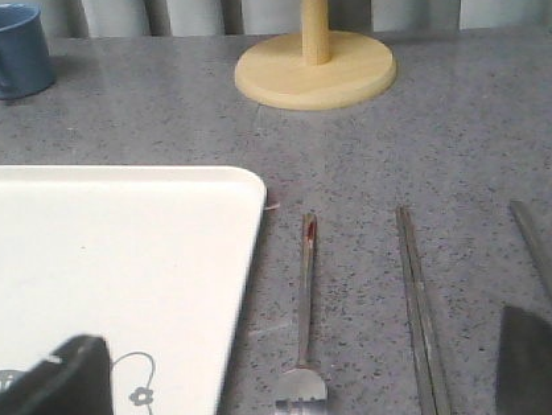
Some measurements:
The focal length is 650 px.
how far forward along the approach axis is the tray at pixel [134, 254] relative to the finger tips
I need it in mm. 268
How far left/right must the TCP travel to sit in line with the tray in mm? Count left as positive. 105
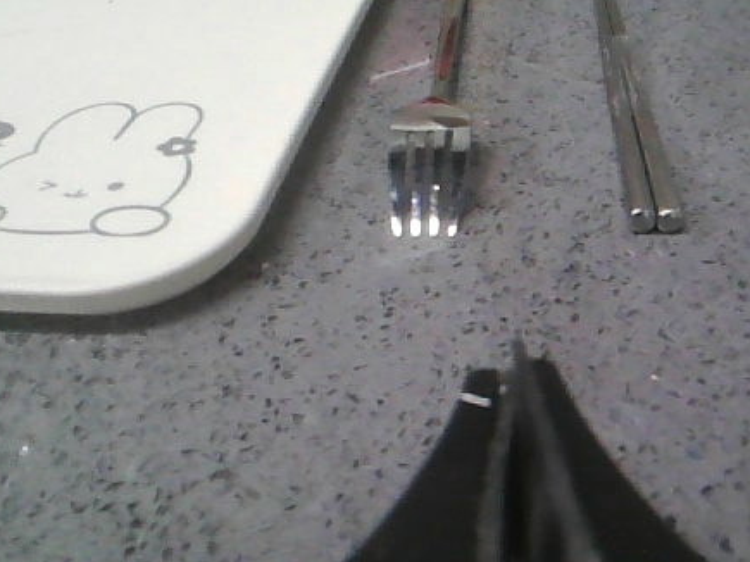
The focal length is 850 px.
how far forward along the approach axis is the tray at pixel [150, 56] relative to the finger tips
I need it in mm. 213
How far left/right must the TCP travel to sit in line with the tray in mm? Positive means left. 132
